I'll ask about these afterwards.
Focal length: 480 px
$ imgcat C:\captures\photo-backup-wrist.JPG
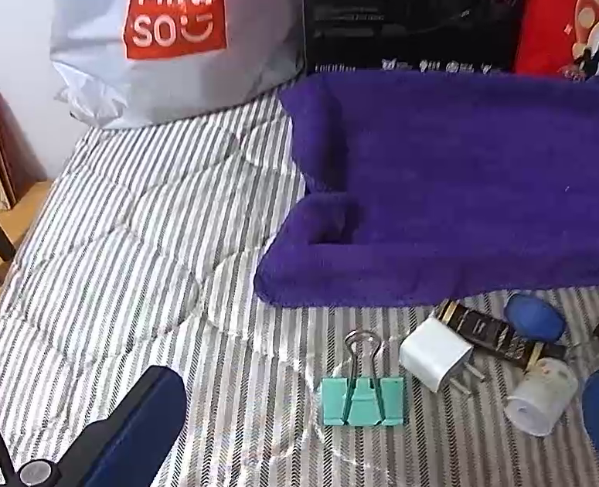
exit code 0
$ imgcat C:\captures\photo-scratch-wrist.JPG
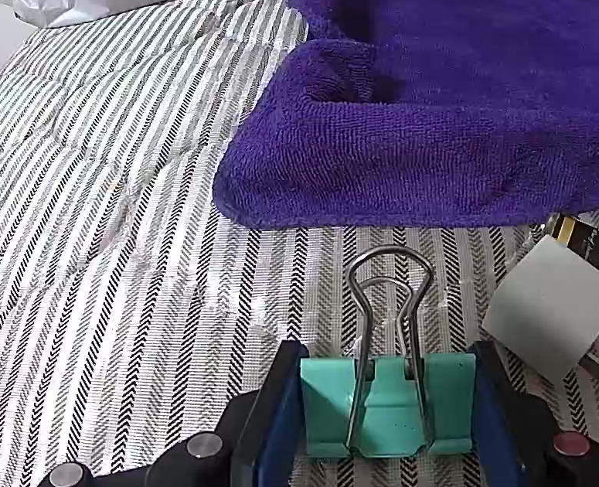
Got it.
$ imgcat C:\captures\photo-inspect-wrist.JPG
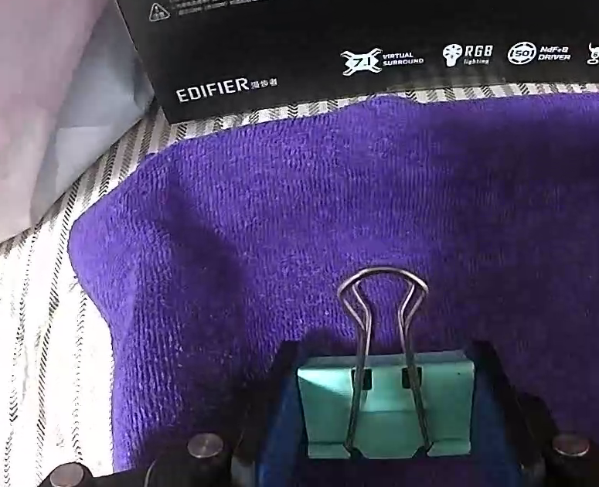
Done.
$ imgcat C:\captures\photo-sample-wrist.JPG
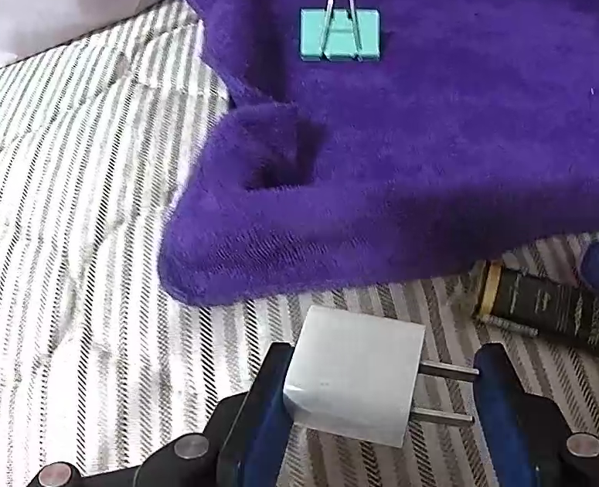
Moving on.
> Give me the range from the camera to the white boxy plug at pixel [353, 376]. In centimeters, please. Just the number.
9.9
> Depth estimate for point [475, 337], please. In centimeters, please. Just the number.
15.3
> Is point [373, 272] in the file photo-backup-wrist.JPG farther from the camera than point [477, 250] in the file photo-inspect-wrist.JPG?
yes
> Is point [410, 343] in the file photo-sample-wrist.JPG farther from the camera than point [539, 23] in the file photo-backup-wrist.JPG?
no
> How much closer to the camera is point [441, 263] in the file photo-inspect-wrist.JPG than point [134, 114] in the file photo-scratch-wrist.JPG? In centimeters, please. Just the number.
8.0
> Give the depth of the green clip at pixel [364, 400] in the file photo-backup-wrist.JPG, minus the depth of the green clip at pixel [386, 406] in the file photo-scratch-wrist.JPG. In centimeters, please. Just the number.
12.5
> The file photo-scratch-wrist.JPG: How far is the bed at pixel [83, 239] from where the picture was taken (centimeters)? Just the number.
16.9
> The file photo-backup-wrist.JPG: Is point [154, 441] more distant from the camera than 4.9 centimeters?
yes
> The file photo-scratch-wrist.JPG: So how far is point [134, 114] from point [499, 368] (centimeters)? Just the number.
19.3
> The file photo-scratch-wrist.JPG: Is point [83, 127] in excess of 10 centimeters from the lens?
yes
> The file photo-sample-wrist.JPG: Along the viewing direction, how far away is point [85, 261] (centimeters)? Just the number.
18.1
